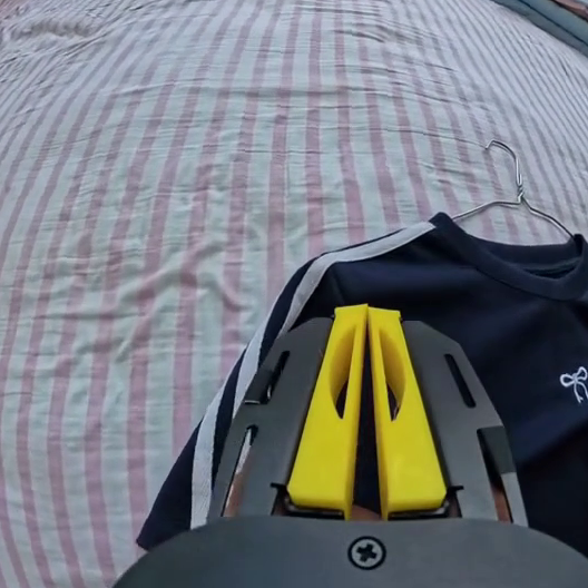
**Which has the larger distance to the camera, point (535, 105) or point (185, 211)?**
point (535, 105)

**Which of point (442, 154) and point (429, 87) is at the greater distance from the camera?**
point (429, 87)

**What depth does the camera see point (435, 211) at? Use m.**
0.254 m

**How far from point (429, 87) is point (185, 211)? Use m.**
0.329 m

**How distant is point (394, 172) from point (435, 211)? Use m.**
0.054 m

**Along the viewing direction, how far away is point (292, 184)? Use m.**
0.260 m

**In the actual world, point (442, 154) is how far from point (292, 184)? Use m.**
0.162 m

